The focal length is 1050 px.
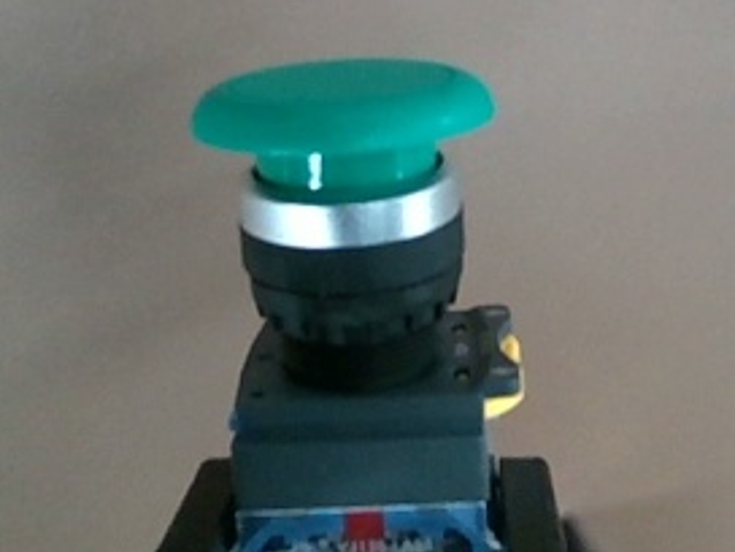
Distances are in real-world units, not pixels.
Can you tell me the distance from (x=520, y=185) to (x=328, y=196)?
0.710ft

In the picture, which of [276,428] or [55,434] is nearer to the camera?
[276,428]

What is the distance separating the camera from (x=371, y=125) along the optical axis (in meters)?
0.13

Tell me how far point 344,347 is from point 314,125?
3.0 centimetres

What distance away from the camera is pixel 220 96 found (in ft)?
0.45

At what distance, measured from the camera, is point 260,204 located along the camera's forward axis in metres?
0.14

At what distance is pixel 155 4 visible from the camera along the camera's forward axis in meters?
0.31

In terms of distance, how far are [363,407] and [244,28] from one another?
19.9 cm

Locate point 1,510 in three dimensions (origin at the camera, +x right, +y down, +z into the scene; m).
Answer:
(-0.130, 0.082, 0.395)

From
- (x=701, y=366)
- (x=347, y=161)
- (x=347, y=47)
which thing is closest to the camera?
(x=347, y=161)

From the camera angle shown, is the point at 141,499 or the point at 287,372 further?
the point at 141,499

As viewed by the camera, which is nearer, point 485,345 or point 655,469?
point 485,345

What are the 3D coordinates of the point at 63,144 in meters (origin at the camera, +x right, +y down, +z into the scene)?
(-0.094, -0.041, 0.328)

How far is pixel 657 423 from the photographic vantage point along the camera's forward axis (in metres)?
0.39

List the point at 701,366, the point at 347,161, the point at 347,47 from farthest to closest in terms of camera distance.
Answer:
the point at 701,366, the point at 347,47, the point at 347,161

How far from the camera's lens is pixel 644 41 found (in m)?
0.32

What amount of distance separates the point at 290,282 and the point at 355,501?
30 millimetres

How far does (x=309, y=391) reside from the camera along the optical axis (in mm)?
142

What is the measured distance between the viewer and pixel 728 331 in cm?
37.2

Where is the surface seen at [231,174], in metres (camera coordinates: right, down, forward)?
(-0.043, -0.033, 0.335)

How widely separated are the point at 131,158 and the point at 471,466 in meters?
0.22

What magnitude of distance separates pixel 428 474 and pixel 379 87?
0.05 meters

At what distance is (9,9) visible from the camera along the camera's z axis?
12.07 inches
